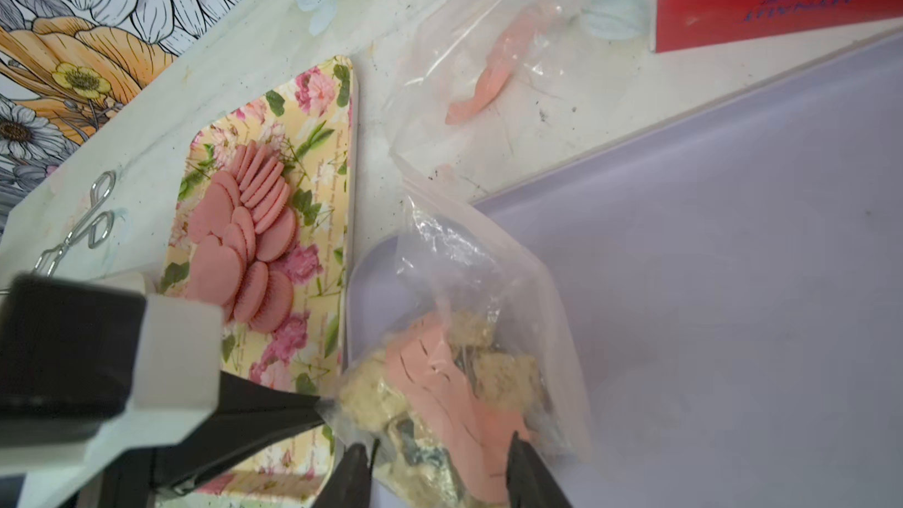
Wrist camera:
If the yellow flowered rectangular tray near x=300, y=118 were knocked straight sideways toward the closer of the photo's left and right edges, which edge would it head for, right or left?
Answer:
left
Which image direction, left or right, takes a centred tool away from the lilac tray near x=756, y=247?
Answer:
left
